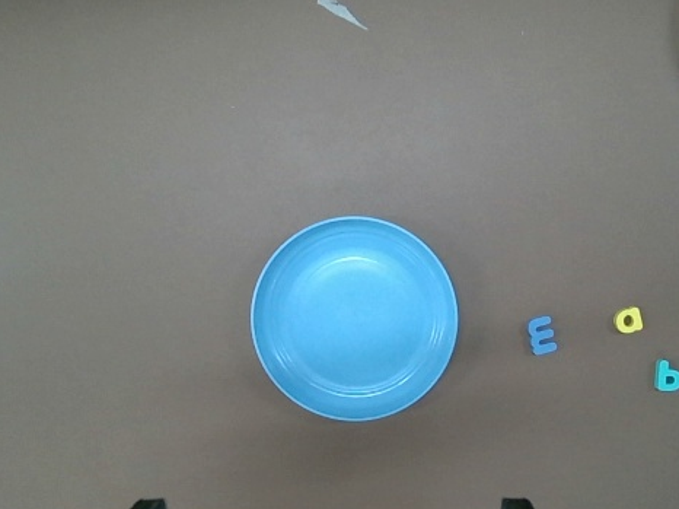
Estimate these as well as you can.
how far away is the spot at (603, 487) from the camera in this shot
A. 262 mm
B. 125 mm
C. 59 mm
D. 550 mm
D.
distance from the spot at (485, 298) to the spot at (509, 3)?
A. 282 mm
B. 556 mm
A.
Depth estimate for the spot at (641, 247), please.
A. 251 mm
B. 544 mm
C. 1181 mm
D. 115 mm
B.
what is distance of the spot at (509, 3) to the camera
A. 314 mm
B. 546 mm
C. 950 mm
B.
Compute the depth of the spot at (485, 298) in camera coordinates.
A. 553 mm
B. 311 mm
A.
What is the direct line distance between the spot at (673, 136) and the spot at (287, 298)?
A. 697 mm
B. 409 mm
B.
